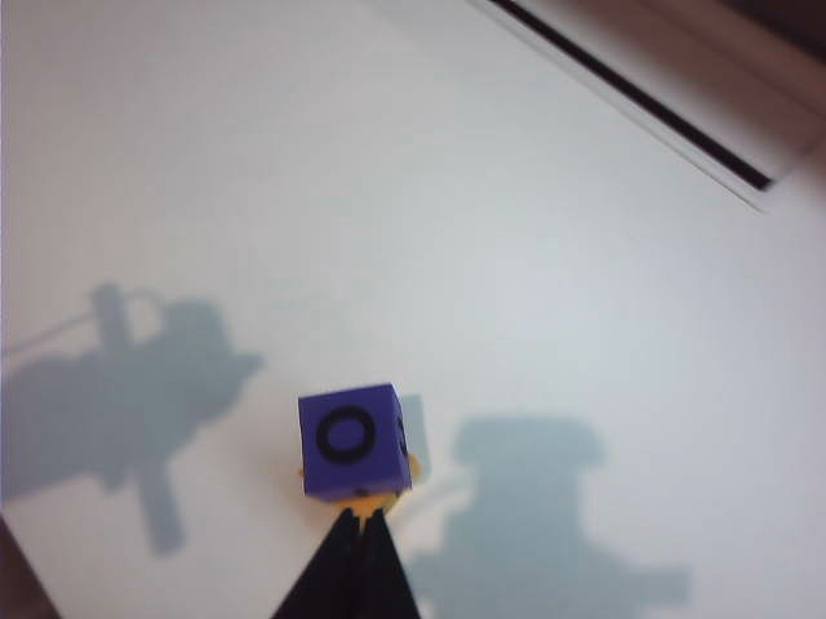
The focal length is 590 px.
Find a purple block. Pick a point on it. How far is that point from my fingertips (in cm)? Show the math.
Where the fingertips would meet: at (365, 536), depth ≈ 9.6 cm
Purple block: at (354, 445), depth ≈ 29.8 cm
Forward = object depth - fingertip depth = 29.8 - 9.6 = 20.2 cm
Right of the fingertips ≈ -2.5 cm
Down from the fingertips ≈ 3.3 cm
Distance = √(forward² + right² + down²) = √(20.2² + (-2.5)² + 3.3²) = 20.6 cm
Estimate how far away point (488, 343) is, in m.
0.42
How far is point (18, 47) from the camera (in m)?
0.58
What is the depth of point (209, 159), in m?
0.51
